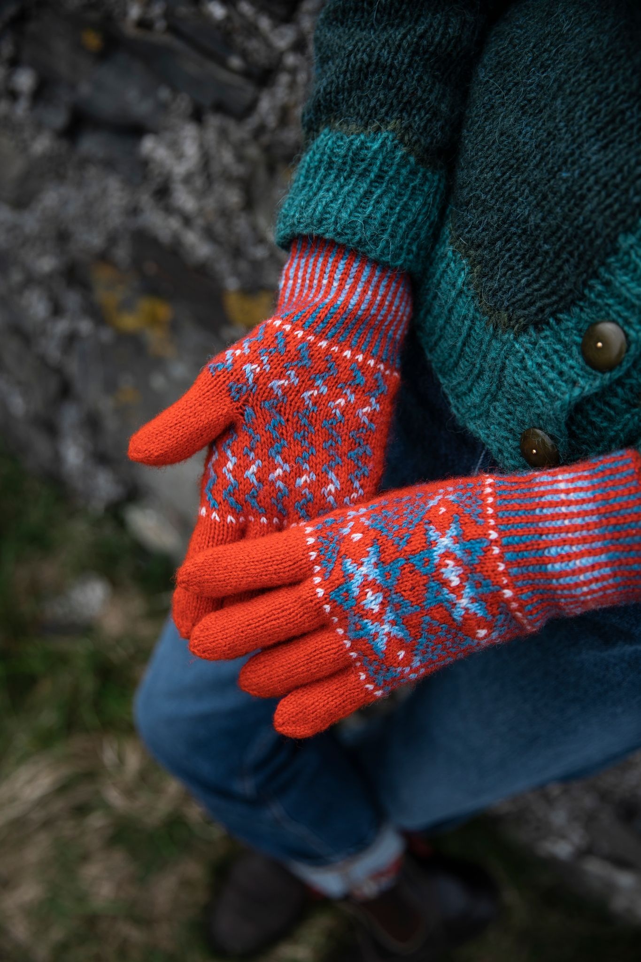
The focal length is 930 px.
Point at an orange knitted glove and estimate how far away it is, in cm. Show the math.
Location: (290, 407)
Edges: (175, 620), (380, 266)
Apparent size = √((380 - 175)² + (620 - 266)²) = 409 px
Physical size ≈ 24.6 cm
Distance = focal length · physical size / apparent size = 930 · 24.6 / 409 = 55.9 cm
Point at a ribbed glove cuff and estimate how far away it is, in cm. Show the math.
Location: (345, 299)
Edges: (285, 264), (404, 335)
Apparent size = √((404 - 285)² + (335 - 264)²) = 139 px
Physical size ≈ 8.4 cm
Distance = focal length · physical size / apparent size = 930 · 8.4 / 139 = 56.2 cm
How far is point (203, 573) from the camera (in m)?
0.545
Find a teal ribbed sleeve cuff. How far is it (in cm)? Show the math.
Location: (364, 198)
Edges: (295, 181), (439, 219)
Apparent size = √((439 - 295)² + (219 - 181)²) = 149 px
Physical size ≈ 8.8 cm
Distance = focal length · physical size / apparent size = 930 · 8.8 / 149 = 54.9 cm
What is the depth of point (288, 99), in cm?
77.4
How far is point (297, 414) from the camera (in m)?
0.558
